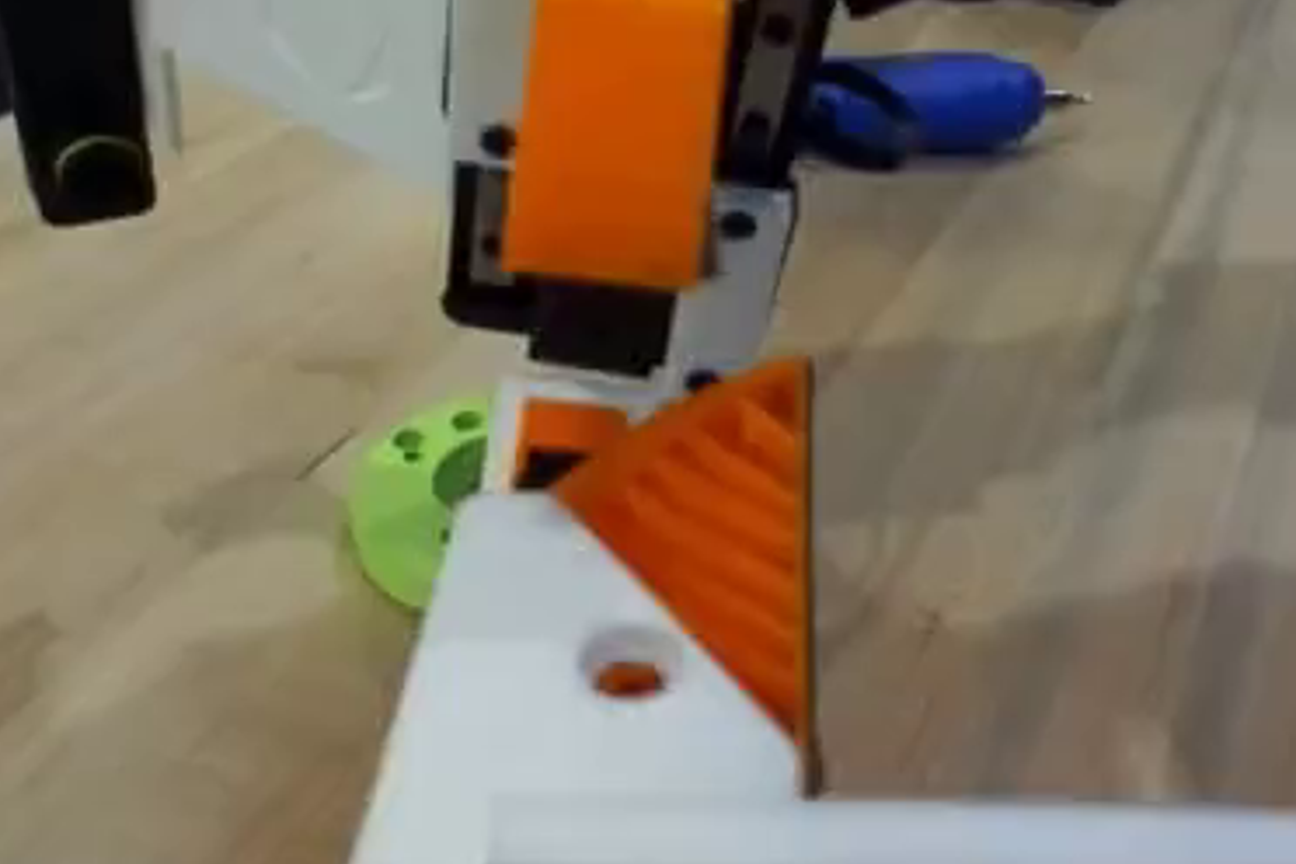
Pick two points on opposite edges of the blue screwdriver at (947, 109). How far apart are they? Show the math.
True size: about 4.7 cm
Opposite edges: (943, 55), (951, 155)
Apparent size = sqrt((951 - 943)^2 + (155 - 55)^2) = 100 px
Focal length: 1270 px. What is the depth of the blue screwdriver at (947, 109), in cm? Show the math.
Depth = focal length * true size / apparent size = 1270 * 4.7 / 100 = 59.7 cm
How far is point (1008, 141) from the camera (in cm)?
60.8
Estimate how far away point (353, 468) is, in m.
0.426
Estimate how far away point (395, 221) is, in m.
0.557
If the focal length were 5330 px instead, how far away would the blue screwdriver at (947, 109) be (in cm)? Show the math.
Depth = focal length * true size / apparent size = 5330 * 4.7 / 100 = 250.5 cm
